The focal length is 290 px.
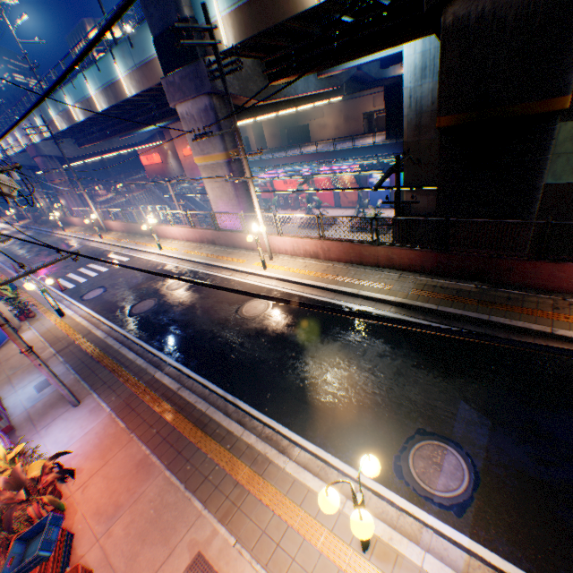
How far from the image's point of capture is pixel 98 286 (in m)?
17.4

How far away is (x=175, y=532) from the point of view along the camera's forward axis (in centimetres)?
552

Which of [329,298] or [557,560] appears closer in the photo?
[557,560]

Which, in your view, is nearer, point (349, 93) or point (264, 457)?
point (264, 457)

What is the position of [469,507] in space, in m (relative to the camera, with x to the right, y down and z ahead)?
(3.24, 3.91, 5.07)

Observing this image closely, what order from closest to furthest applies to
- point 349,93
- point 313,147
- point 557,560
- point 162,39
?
1. point 557,560
2. point 162,39
3. point 349,93
4. point 313,147

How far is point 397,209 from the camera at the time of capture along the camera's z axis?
1238 centimetres

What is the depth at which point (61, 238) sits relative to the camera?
103 ft

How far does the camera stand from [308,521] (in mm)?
5207

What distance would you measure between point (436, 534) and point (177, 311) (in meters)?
11.5

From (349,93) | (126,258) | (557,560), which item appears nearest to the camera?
(557,560)

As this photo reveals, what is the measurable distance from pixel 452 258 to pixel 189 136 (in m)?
15.6

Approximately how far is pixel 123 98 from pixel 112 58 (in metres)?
2.24

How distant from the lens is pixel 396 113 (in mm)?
36562

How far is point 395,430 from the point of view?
6477 mm

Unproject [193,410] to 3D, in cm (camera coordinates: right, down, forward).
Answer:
(-254, 340, 786)

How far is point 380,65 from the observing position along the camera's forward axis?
26812 mm

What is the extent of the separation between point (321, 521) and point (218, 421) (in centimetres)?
335

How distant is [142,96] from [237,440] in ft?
79.8

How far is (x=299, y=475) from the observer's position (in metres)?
5.89

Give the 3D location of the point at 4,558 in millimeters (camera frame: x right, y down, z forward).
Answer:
(-5419, 5213, 5496)

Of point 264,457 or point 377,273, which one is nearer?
point 264,457

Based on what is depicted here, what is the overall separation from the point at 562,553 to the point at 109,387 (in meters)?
11.2
